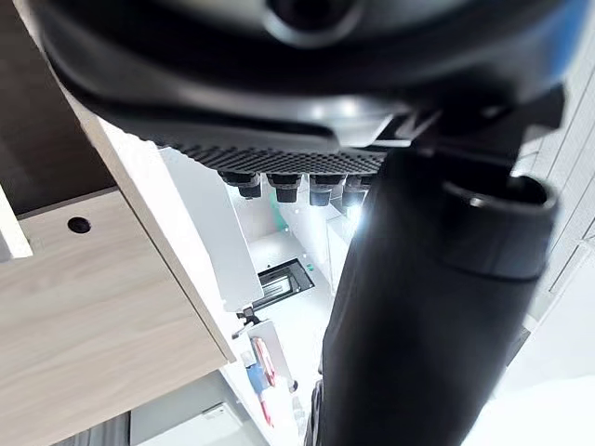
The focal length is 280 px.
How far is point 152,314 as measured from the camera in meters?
0.435

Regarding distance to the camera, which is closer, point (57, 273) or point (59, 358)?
point (57, 273)

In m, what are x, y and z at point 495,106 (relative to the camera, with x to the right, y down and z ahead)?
(0.030, -0.022, 0.045)

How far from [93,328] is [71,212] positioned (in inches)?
7.62

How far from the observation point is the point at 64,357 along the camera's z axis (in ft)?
1.345

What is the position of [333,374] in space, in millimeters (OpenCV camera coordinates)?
(5, 31, 62)

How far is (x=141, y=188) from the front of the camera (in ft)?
1.098

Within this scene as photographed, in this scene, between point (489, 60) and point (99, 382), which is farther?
point (99, 382)

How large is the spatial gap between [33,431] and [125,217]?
0.469 meters

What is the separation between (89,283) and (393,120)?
0.443 metres

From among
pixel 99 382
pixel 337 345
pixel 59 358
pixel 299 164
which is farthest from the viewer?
pixel 99 382

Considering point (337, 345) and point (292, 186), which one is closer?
point (337, 345)

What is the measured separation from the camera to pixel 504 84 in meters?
0.042

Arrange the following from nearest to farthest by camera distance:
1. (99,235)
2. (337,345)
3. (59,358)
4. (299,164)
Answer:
1. (337,345)
2. (299,164)
3. (99,235)
4. (59,358)

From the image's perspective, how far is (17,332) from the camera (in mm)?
355

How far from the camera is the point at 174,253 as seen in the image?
0.384 meters

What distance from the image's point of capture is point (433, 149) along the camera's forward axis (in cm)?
4.8

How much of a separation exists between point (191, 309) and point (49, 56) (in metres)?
0.474

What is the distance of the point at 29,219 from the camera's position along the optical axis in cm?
29.5

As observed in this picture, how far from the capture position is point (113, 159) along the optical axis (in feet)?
0.920

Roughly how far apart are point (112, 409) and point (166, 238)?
0.403 metres

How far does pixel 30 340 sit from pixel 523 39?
21.84 inches

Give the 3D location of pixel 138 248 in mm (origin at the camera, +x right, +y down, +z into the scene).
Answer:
(-224, 15, 364)
